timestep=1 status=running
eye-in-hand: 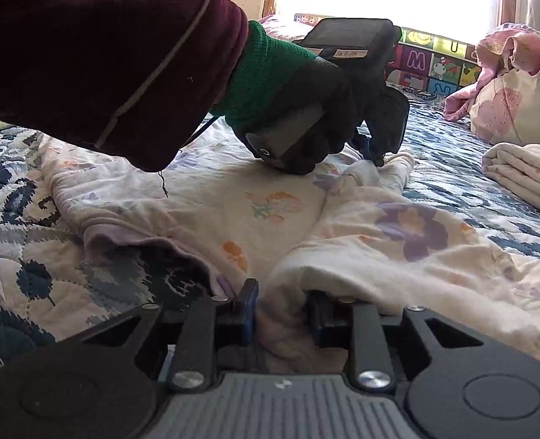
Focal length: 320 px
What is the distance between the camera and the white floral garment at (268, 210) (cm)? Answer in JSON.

{"result_cm": 20.7}

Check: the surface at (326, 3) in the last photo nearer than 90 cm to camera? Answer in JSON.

{"result": false}

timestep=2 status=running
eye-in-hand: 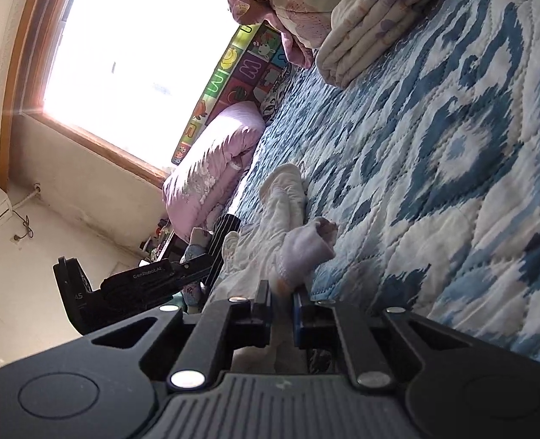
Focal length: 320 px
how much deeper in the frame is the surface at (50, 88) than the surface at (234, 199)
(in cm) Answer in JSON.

{"result_cm": 55.9}

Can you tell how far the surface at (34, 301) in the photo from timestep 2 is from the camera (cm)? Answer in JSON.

{"result_cm": 167.2}

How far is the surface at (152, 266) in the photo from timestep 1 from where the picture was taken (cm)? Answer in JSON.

{"result_cm": 17.2}

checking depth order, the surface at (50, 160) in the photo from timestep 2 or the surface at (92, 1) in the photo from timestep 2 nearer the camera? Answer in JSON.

{"result": "surface at (92, 1) in the photo from timestep 2"}

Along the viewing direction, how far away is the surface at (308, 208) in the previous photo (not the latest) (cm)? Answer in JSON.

{"result_cm": 21.4}

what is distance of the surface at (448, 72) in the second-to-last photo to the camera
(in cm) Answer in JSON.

{"result_cm": 138.8}

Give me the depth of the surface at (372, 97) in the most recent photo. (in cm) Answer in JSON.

{"result_cm": 31.2}

